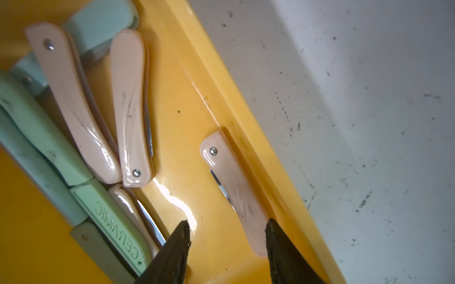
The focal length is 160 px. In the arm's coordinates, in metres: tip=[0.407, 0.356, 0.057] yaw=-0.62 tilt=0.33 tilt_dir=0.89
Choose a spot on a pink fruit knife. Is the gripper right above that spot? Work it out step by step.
Pink fruit knife: pixel (233, 187)
Where the gripper would land: (225, 201)
Offset right in the image ≈ 0.006 m
Offset up in the image ≈ 0.015 m
Image right, in the arm's axes = (cos(yaw), sin(yaw)) = (cos(-0.62), sin(-0.62)) = (0.814, -0.581)
Image up, in the arm's axes = (-sin(yaw), cos(yaw)) = (0.581, 0.814)
Move = offset right × image right + offset up × image up = 0.006 × (0.814, -0.581) + 0.015 × (0.581, 0.814) = (0.014, 0.009) m
Goal = tip + move = (0.407, 0.356) + (0.014, 0.009) = (0.421, 0.365) m
Distance to move = √(0.014² + 0.009²) = 0.017 m
Lined up (within 0.02 m)? 0.017 < 0.02, so yes
